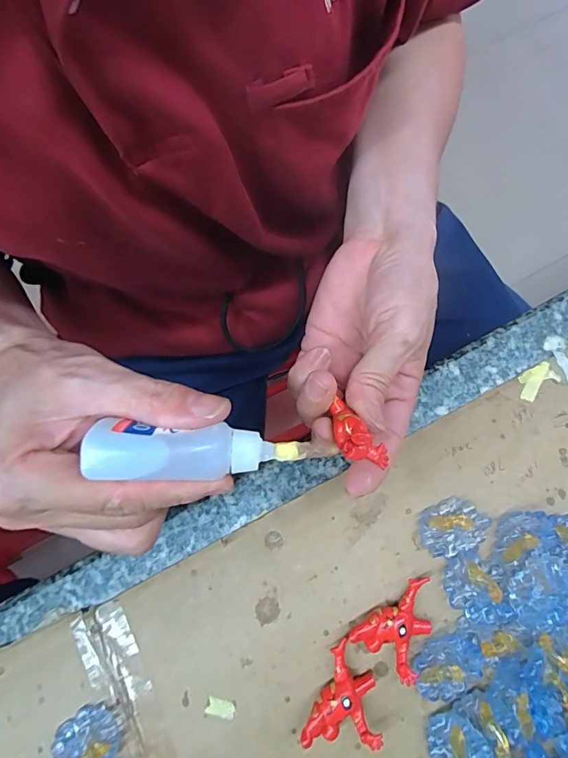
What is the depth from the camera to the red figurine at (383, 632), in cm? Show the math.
Edges: (429, 577), (370, 652)
True size across the view ≈ 5.0 cm
Size in pixels = √((429 − 370)² + (652 − 577)²) = 95 px
Focal length ≈ 440 px
Distance from the camera = focal length × true size / size in pixels = 440 × 5.0 / 95 = 23.2 cm
